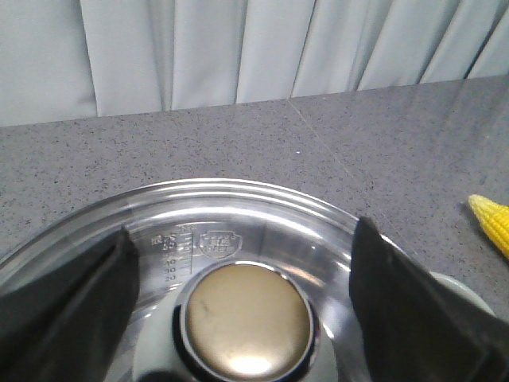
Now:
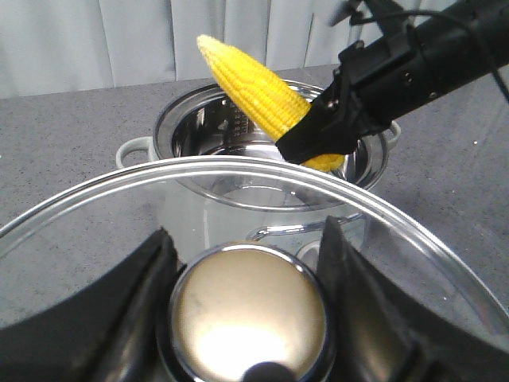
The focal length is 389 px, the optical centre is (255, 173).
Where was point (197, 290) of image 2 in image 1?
moved
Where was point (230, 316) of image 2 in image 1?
moved
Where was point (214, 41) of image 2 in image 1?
moved
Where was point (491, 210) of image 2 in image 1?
out of view
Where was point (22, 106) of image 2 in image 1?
out of view
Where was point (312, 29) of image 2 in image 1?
[305, 48]
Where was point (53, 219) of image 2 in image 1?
out of view
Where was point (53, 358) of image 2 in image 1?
on the gripper
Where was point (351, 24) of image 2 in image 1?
moved
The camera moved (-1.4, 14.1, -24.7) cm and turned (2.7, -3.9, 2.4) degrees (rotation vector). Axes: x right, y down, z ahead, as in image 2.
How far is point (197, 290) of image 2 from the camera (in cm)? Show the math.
Same point in image 1: it moved, so can't triangulate
Depth by eye: about 9.4 cm
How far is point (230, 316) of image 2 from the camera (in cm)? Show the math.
Same point in image 1: it moved, so can't triangulate
Depth by eye: about 9.0 cm
